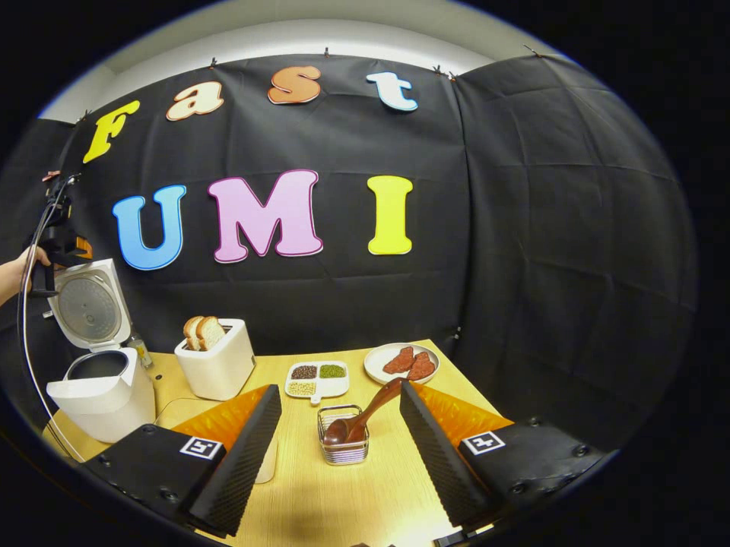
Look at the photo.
more distant of the spot at (442, 232) / the spot at (535, 241)	the spot at (442, 232)
the spot at (168, 232) camera distance	23.8 inches
the spot at (168, 232) ↔ the spot at (271, 330) distance	21.1 inches
depth reading for the spot at (425, 118)	32.0 inches
measured depth of the spot at (188, 138)	21.9 inches
estimated depth of the spot at (349, 345)	34.6 inches
distance from camera to the spot at (271, 330)	30.8 inches
